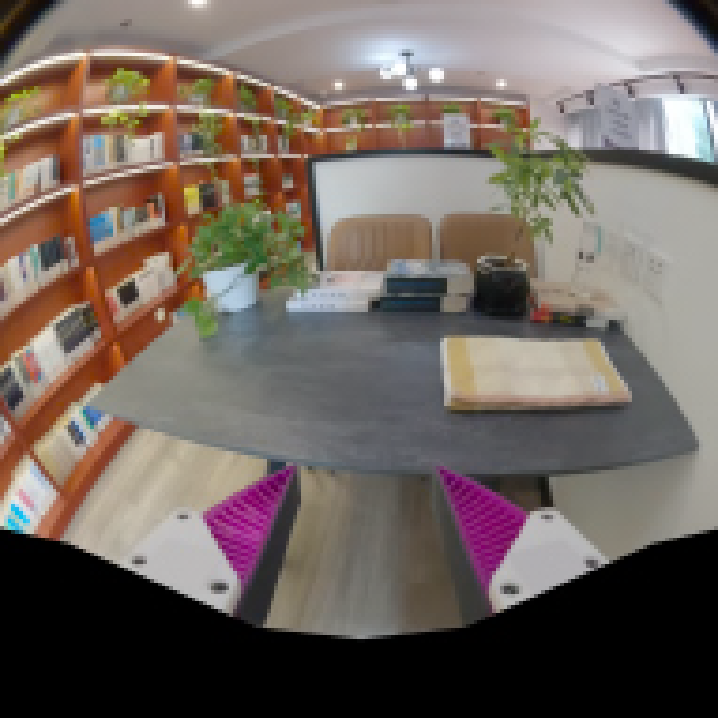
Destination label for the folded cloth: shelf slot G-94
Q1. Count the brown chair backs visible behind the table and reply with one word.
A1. Two

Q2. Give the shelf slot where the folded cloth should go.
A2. Shelf slot G-94

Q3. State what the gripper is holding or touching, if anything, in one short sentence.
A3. The gripper is not holding or touching anything.

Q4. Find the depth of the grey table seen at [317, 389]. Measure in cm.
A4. 54.7

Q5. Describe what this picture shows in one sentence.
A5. An open gripper with purple ribbed fingers faces a dark grey table holding two potted plants, some books and a folded cloth, with wooden bookshelves to the left.

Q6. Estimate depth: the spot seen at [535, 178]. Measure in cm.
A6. 58.8

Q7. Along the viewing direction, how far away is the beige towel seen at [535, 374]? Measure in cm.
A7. 49.4

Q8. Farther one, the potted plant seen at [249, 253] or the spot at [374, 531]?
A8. spot at [374, 531]

